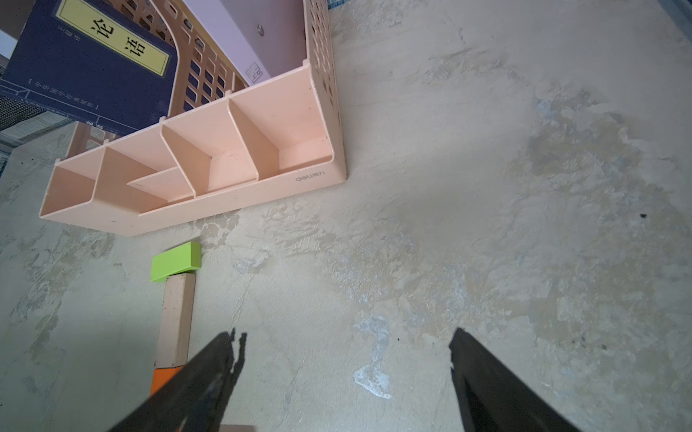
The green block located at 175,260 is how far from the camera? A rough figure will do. ~11 in.
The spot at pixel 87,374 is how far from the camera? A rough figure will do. ~12 in.
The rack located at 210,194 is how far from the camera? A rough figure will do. ~10 in.
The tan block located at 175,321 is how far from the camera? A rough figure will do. ~10 in.
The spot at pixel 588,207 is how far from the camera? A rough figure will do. ~8 in.
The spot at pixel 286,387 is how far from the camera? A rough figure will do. ~9 in.
